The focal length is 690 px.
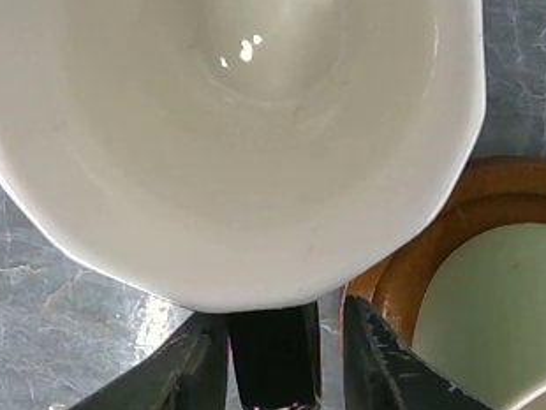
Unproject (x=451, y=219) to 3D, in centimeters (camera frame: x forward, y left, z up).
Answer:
(21.8, -5.7, -0.5)

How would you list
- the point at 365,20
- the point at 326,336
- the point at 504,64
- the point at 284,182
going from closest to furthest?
1. the point at 284,182
2. the point at 365,20
3. the point at 504,64
4. the point at 326,336

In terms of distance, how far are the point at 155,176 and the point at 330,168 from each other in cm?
3.6

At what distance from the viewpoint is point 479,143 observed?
22.0 cm

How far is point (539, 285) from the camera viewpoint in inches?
5.97

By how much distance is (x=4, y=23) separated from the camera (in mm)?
114

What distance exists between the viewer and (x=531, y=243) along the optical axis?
18.0 cm

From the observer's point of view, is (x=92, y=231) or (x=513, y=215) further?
(x=513, y=215)

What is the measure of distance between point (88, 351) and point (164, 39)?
0.395 feet

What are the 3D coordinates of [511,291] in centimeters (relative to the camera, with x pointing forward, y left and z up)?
(15.8, -5.5, -2.0)

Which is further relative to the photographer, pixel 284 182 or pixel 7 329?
pixel 7 329

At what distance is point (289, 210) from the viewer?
5.29 inches

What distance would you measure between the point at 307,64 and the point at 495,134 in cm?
6.5

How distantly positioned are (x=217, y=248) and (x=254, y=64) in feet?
0.324

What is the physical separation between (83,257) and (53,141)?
22 mm

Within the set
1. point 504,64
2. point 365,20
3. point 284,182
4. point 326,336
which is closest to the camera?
point 284,182

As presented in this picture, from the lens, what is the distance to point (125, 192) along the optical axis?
133 mm

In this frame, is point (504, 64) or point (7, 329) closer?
point (504, 64)

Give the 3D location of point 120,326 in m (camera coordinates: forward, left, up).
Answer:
(0.249, 0.055, -0.044)

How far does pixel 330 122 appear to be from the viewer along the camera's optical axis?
20.0 centimetres

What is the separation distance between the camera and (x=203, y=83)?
209mm

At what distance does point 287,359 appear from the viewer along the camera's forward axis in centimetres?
13.8

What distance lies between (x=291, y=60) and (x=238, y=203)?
85 mm
